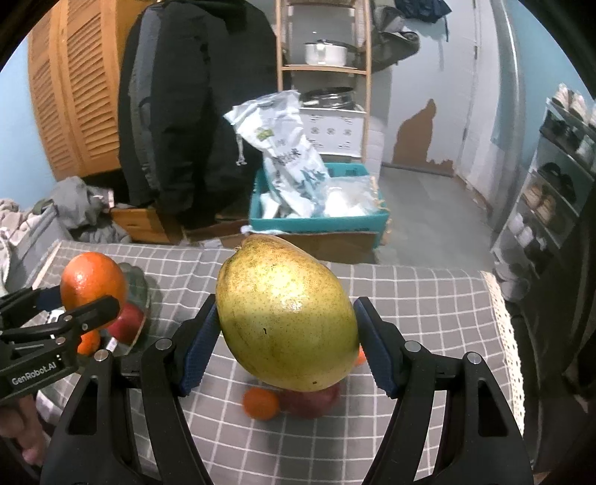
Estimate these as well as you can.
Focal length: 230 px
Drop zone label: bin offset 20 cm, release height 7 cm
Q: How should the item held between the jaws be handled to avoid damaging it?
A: Grip gently to avoid bruising
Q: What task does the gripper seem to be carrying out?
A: Picking up and moving fruit
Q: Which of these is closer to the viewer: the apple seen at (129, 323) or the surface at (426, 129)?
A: The apple seen at (129, 323)
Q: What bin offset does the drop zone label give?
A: The bin offset is 20 cm.
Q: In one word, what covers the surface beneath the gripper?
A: Tablecloth
